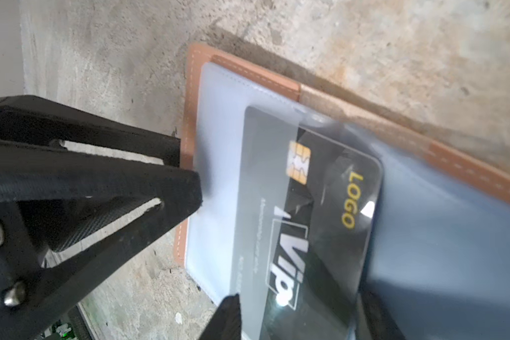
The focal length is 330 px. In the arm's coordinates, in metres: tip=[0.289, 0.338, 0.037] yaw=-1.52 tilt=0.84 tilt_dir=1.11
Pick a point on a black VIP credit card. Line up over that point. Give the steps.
Black VIP credit card: at (310, 184)
Where the gripper would land: (329, 292)
Offset right in the image ≈ -0.007 m
Offset up in the image ≈ 0.030 m
Image right, in the arm's axes = (cos(yaw), sin(yaw)) = (cos(-1.52), sin(-1.52)) = (0.051, -0.999)
Image up, in the arm's axes = (-sin(yaw), cos(yaw)) = (0.999, 0.051)
Move = offset right × image right + offset up × image up = -0.007 × (0.051, -0.999) + 0.030 × (0.999, 0.051) = (0.030, 0.009) m
New position = tip + move = (0.289, 0.338) + (0.030, 0.009) = (0.319, 0.347) m
Distance to move = √(0.030² + 0.009²) = 0.031 m
Already lined up (within 0.02 m)? 0.031 ≥ 0.02, so no
